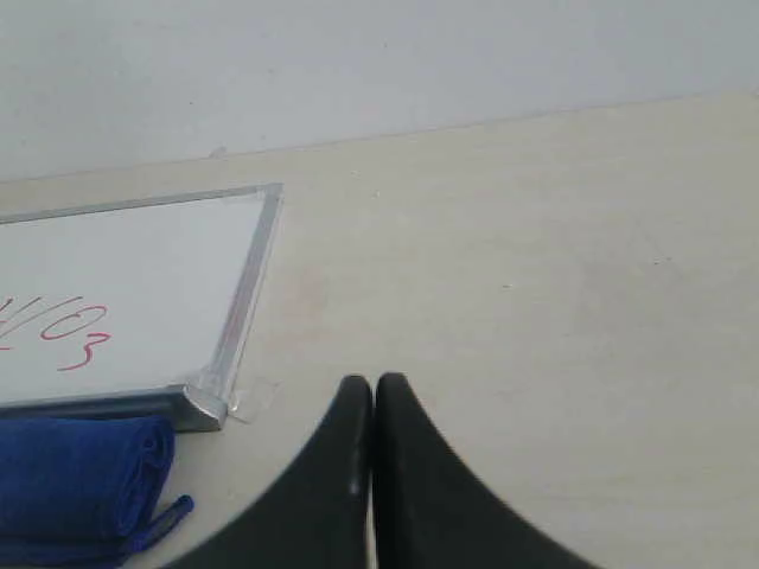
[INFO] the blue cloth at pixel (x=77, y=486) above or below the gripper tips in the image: below
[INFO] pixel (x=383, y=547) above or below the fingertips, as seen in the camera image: below
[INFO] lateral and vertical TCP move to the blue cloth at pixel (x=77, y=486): 5.6 in to the left, then 5.1 in down
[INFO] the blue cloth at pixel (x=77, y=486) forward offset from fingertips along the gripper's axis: 5.1 in
